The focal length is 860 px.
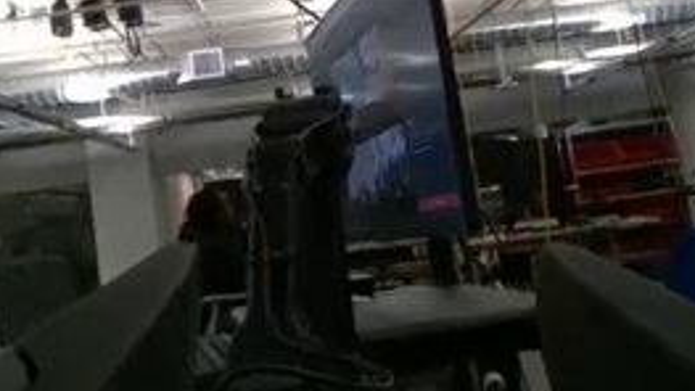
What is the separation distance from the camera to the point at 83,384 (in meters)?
0.070

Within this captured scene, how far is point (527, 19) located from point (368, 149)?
14.077ft

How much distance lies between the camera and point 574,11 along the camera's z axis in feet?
17.885

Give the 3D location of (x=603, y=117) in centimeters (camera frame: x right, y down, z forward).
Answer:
(161.2, -50.2, 554.2)

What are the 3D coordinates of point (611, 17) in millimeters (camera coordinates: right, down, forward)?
(1668, -1138, 5510)

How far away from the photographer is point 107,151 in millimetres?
5190

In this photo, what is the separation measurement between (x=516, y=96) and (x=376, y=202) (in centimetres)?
418.3

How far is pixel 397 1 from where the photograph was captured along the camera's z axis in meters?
1.207

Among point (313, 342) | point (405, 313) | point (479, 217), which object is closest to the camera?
point (313, 342)

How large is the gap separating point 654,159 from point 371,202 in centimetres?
449.7

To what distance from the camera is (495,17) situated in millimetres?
5405

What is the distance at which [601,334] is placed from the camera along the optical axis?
0.299 ft

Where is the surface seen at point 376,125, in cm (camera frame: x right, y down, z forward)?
(4.4, -11.4, 138.3)

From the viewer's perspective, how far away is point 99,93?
16.970ft

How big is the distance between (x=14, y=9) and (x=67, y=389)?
5394 millimetres

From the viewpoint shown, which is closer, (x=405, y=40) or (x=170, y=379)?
(x=170, y=379)

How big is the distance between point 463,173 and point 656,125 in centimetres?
485.6

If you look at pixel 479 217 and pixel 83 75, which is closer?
pixel 479 217

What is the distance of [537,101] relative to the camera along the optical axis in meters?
5.433

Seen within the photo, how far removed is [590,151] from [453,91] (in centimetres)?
460.6

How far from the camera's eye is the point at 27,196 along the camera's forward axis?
501.2 centimetres

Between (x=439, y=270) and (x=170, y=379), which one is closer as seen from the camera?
(x=170, y=379)

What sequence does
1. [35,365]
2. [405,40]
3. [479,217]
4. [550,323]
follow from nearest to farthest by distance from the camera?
[35,365] → [550,323] → [479,217] → [405,40]
